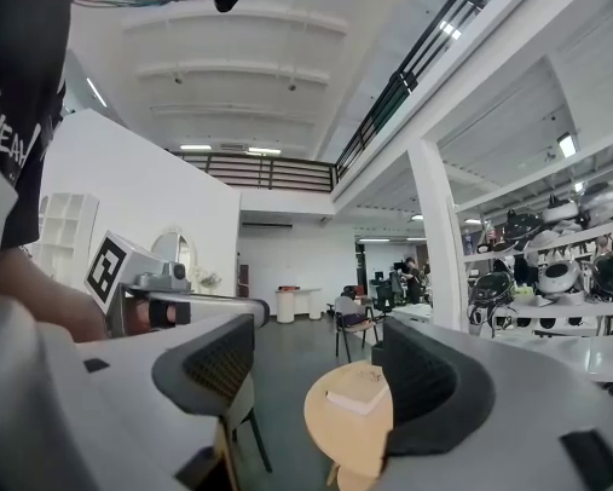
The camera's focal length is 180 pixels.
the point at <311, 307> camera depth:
4.563 meters
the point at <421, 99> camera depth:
1.251 meters
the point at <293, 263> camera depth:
4.758 meters
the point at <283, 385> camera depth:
1.693 meters
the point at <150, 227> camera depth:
1.696 meters
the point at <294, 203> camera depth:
3.776 meters
